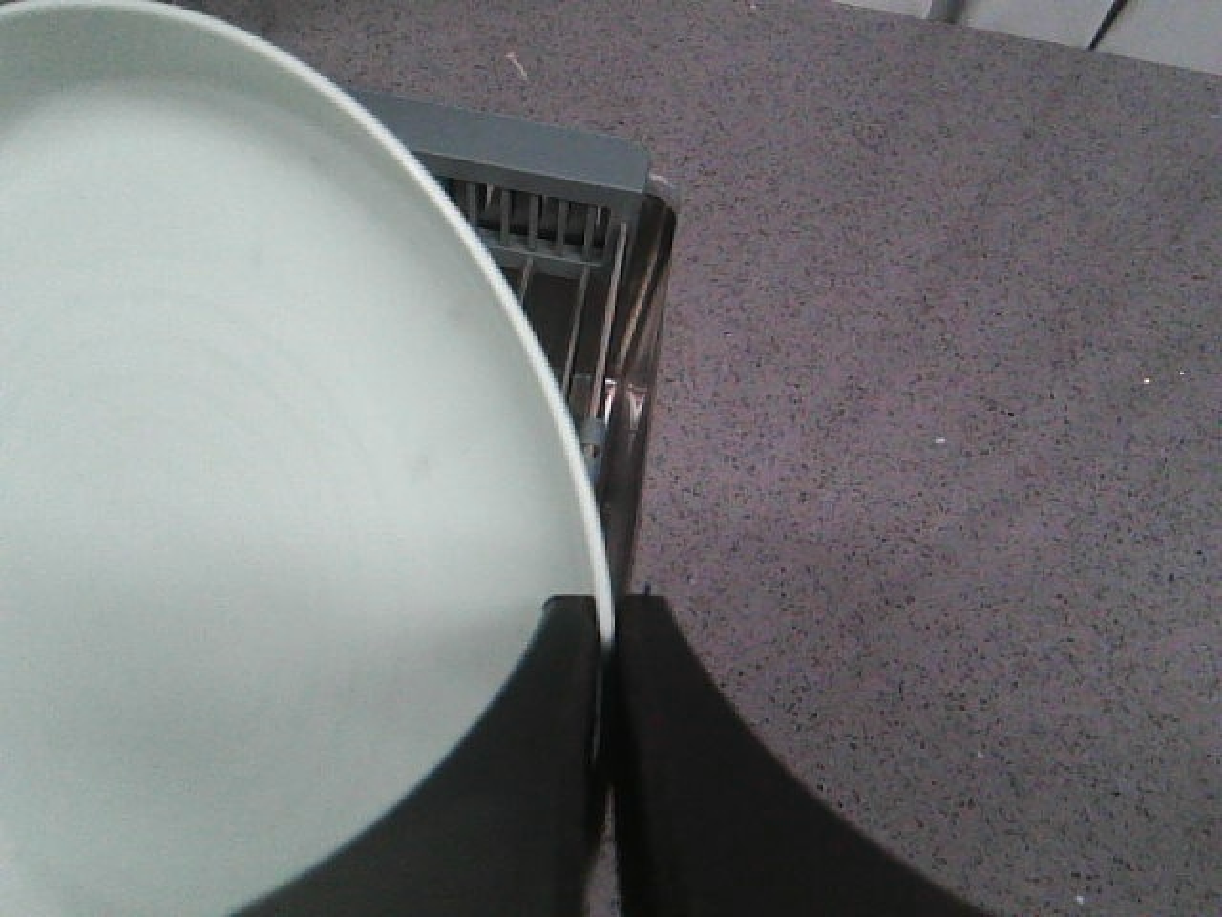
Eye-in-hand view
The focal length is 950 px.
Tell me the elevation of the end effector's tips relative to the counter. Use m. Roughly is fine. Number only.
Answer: 0.27
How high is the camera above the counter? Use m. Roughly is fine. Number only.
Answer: 0.39
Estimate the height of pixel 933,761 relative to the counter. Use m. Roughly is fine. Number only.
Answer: 0.00
